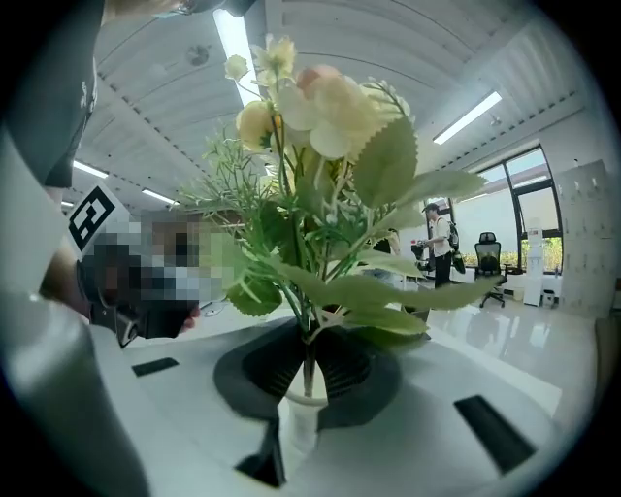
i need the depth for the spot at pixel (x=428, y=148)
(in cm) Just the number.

204.6

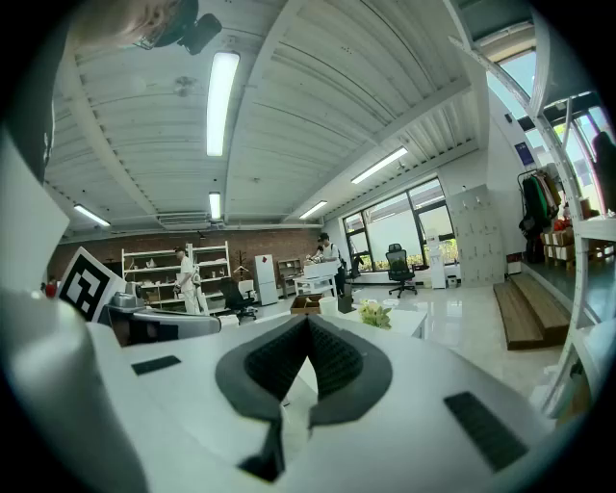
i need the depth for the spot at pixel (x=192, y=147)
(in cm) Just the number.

151.2

